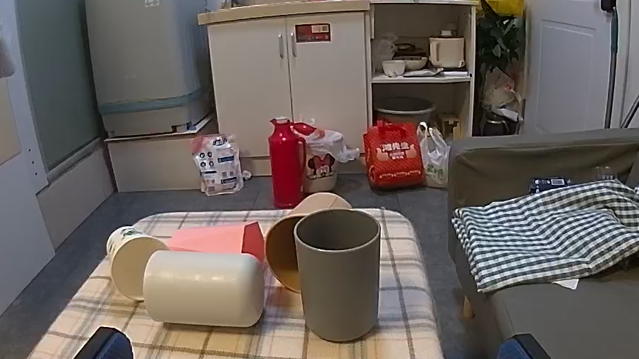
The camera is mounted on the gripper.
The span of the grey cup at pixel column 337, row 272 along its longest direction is twelve centimetres.
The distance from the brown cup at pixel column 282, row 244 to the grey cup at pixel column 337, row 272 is twelve centimetres.
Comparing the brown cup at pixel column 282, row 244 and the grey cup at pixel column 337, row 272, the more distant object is the brown cup.
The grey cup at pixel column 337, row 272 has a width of seven centimetres.
